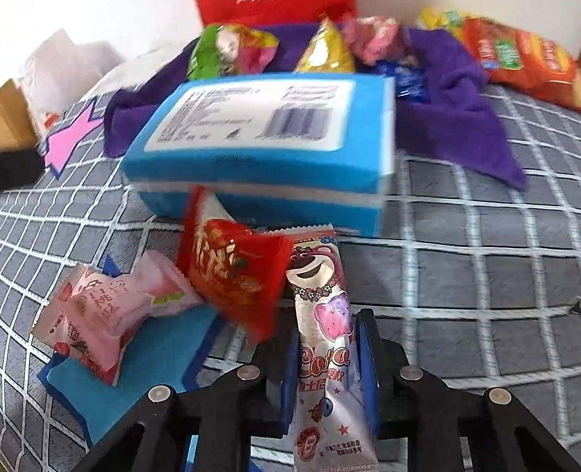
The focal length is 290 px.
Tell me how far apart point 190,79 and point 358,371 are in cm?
23.5

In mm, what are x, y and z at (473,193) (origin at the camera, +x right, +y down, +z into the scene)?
(121, -29, 166)

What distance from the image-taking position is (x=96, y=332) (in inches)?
4.58

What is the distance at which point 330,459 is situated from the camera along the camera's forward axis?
0.257ft

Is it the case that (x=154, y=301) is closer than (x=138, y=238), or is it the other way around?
(x=154, y=301)

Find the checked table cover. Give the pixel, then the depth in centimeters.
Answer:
[491,261], 13.9 centimeters

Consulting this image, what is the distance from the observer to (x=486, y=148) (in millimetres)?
165

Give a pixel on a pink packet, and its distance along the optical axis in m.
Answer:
(110, 313), 0.118 m

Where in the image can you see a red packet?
(234,275)

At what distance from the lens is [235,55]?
244mm

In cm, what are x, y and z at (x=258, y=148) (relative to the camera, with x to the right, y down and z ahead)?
(-1.5, -4.1, 13.2)

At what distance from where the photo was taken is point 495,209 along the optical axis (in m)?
0.156

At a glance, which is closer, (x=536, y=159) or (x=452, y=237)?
(x=452, y=237)

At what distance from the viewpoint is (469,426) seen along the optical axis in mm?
54

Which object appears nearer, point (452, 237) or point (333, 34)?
point (452, 237)

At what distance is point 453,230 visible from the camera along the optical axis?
0.154m

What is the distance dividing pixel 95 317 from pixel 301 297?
101 mm

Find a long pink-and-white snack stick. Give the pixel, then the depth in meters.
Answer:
(320,294), 0.107 meters

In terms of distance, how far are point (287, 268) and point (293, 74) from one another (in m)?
0.125

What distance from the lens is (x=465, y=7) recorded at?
0.314m
